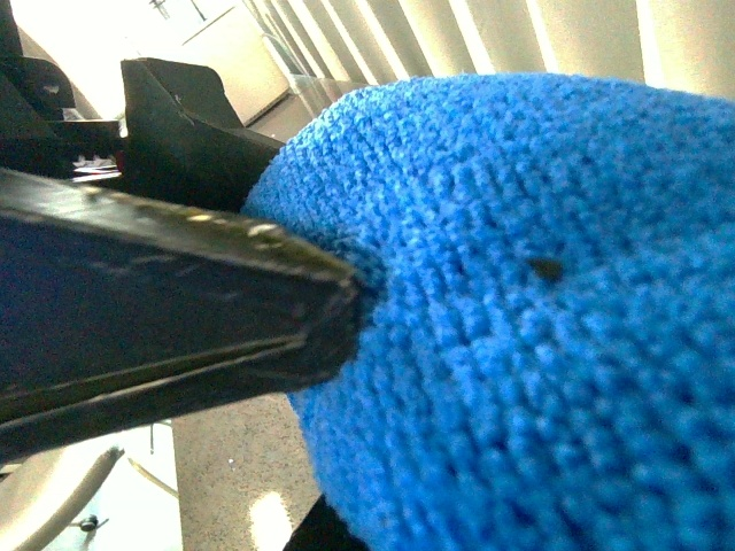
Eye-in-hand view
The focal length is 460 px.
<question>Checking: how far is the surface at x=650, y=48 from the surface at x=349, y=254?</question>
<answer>Around 54.9 centimetres.</answer>
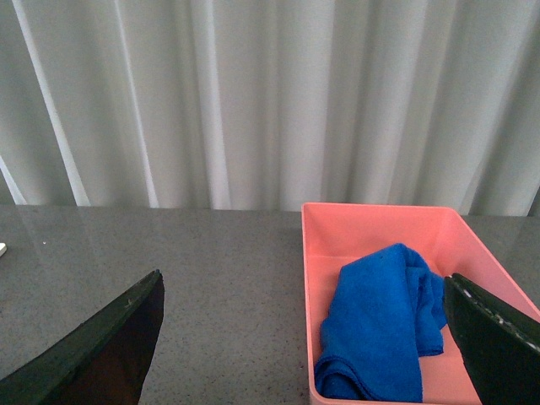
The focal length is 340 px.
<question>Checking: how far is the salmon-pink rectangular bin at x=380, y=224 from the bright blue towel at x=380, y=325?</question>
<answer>Around 21.1 centimetres.</answer>
